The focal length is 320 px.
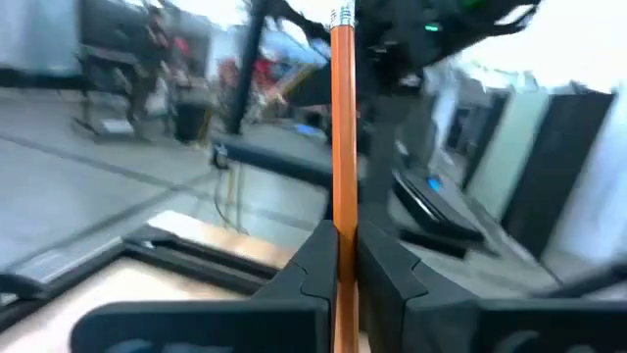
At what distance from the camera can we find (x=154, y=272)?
0.491 metres

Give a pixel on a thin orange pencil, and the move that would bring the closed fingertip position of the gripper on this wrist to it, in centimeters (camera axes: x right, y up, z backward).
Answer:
(343, 128), offset (-0.2, 3.5, 0.9)

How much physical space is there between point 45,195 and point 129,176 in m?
0.736

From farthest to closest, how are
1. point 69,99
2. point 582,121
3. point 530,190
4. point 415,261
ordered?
point 69,99, point 530,190, point 582,121, point 415,261

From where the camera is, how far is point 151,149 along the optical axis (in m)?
3.825

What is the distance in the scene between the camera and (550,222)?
124.15 inches

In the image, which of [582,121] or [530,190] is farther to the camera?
[530,190]

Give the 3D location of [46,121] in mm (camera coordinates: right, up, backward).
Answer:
(-3208, 695, -3733)

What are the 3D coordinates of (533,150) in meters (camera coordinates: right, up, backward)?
(2.264, 0.302, -3.276)

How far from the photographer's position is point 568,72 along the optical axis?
3.164 meters

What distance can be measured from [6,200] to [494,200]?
444.6cm

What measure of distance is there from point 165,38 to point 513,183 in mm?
4452

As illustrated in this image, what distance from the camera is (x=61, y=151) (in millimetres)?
3081

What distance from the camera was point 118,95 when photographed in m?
3.995

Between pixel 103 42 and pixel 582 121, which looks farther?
pixel 103 42

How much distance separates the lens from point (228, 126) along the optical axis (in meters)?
0.868

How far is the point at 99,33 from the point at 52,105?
1.347 m

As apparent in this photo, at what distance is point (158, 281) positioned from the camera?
1.548ft
